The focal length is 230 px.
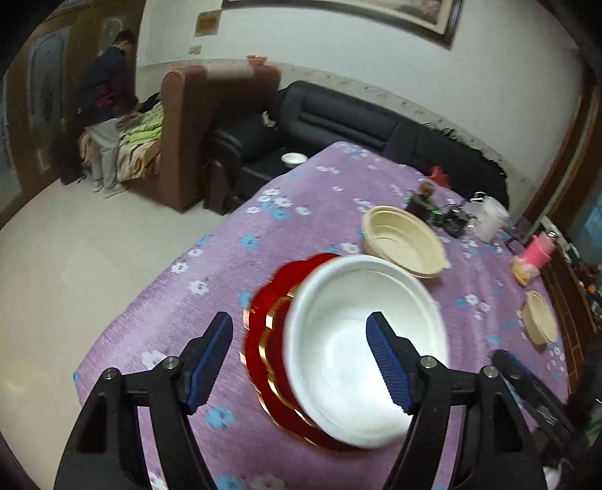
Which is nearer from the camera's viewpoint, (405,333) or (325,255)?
(405,333)

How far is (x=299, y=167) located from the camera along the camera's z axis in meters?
0.485

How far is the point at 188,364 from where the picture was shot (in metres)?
0.070

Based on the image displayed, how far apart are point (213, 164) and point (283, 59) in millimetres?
1114

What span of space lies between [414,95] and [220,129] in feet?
4.481

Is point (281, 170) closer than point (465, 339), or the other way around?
point (465, 339)

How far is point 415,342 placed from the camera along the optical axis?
0.187 metres

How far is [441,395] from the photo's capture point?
53mm

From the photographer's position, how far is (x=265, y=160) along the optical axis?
1.278m

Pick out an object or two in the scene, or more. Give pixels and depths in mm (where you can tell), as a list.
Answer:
- white bowl (361,343)
- red gold-rimmed plates (263,339): 177 mm

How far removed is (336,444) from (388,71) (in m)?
1.909

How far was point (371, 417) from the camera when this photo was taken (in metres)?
0.139

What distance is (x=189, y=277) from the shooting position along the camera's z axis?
0.785 feet

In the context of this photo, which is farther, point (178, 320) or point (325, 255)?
point (325, 255)

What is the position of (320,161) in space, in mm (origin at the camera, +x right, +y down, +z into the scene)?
(51, -226, 533)

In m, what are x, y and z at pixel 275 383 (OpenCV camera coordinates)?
(-0.019, 0.102, 0.161)

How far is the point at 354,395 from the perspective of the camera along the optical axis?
15.8cm

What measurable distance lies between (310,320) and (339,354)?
43 mm
